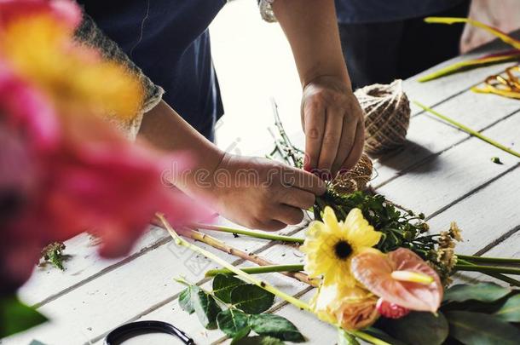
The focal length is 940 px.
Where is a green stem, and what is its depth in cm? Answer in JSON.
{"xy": [234, 268], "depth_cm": 109.6}
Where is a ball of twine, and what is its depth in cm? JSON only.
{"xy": [384, 116], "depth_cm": 134.5}
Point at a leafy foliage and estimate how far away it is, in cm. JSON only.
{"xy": [238, 311], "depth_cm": 104.3}
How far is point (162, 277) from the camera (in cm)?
116.1
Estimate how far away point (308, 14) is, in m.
1.28
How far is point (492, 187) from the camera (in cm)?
127.1
